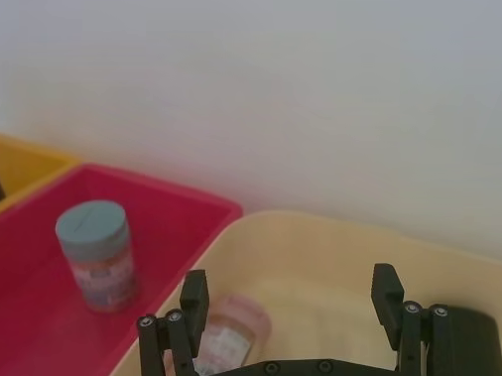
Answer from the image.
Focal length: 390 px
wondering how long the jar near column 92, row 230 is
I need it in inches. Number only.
3.5
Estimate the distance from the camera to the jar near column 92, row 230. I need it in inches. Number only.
10.9
